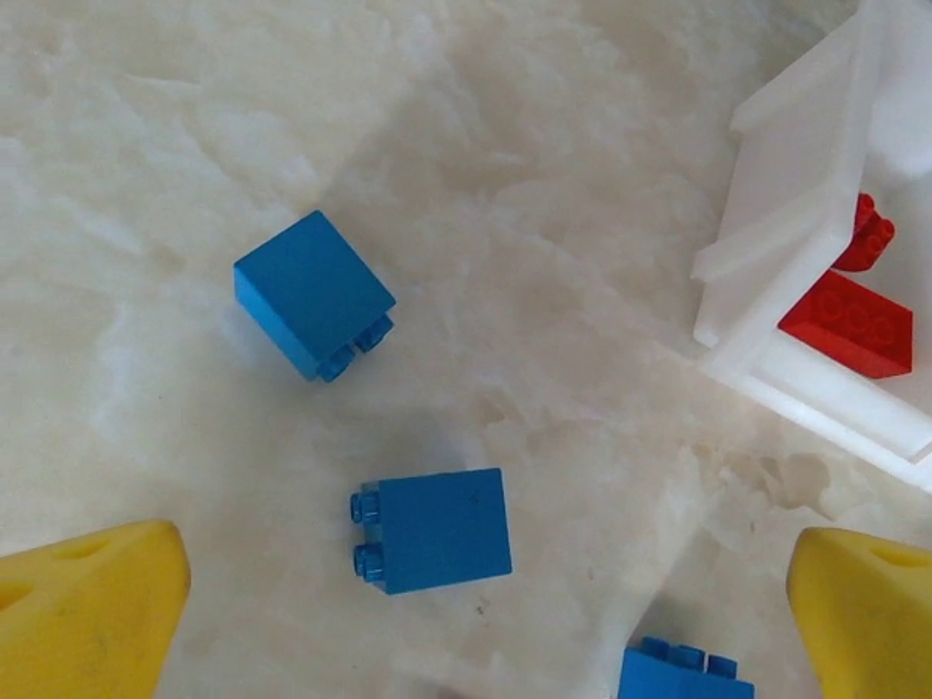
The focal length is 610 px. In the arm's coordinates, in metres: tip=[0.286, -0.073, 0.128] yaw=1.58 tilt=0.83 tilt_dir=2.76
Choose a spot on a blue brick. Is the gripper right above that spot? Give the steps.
Blue brick: at (658, 668)
Where the gripper would land: (358, 535)
Gap right in the picture ≈ 0.103 m
Gap up in the picture ≈ -0.043 m
Picture right, in the arm's axes = (cos(yaw), sin(yaw)) = (cos(1.58), sin(1.58)) = (-0.009, 1.000)
Picture up, in the arm's axes = (-sin(yaw), cos(yaw)) = (-1.000, -0.009)
Move = gap right × picture right + gap up × picture up = 0.103 × (-0.009, 1.000) + (-0.043) × (-1.000, -0.009) = (0.042, 0.103) m
Goal = tip + move = (0.286, -0.073) + (0.042, 0.103) = (0.328, 0.030) m
Distance to move = √(0.042² + 0.103²) = 0.111 m
Lined up (within 0.02 m)? 0.111 ≥ 0.02, so no
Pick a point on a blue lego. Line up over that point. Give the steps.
Blue lego: at (305, 287)
Where the gripper would land: (358, 535)
Gap right in the picture ≈ -0.023 m
Gap up in the picture ≈ 0.071 m
Picture right, in the arm's axes = (cos(yaw), sin(yaw)) = (cos(1.58), sin(1.58)) = (-0.009, 1.000)
Picture up, in the arm's axes = (-sin(yaw), cos(yaw)) = (-1.000, -0.009)
Move = gap right × picture right + gap up × picture up = -0.023 × (-0.009, 1.000) + 0.071 × (-1.000, -0.009) = (-0.071, -0.024) m
Goal = tip + move = (0.286, -0.073) + (-0.071, -0.024) = (0.215, -0.097) m
Distance to move = √((-0.071)² + (-0.024)²) = 0.075 m
Already lined up (within 0.02 m)? 0.075 ≥ 0.02, so no
